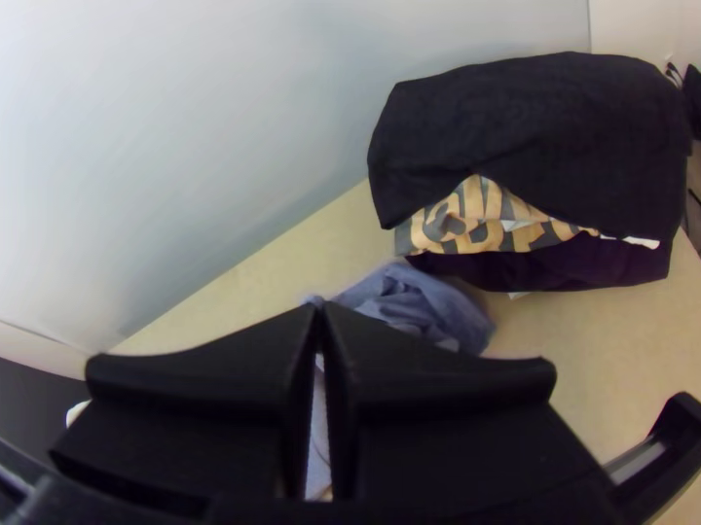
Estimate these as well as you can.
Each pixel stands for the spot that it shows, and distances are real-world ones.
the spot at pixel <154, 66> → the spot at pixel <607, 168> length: 52.4 centimeters
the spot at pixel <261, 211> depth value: 65.1 centimeters
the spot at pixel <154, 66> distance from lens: 33.6 centimeters
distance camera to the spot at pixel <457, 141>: 26.3 centimeters
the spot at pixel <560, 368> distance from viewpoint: 29.1 centimeters
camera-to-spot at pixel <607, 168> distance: 19.5 centimeters
